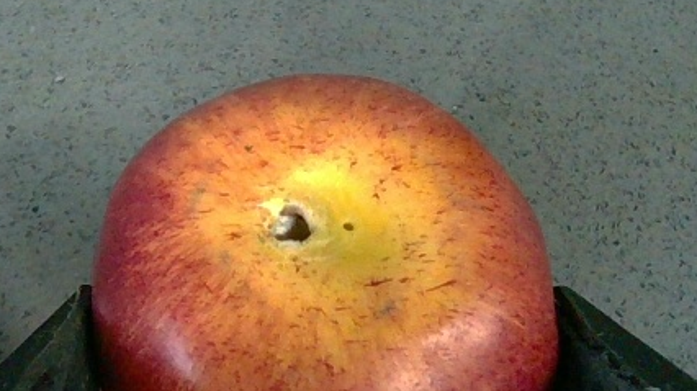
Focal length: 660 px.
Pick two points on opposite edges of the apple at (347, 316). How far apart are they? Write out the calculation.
Actual size ≈ 6.2 cm
Opposite edges: (95, 316), (553, 316)
Size in the image = 553 - 95 = 458 px
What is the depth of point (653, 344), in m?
0.24
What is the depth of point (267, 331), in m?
0.08
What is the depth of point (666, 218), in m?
0.27
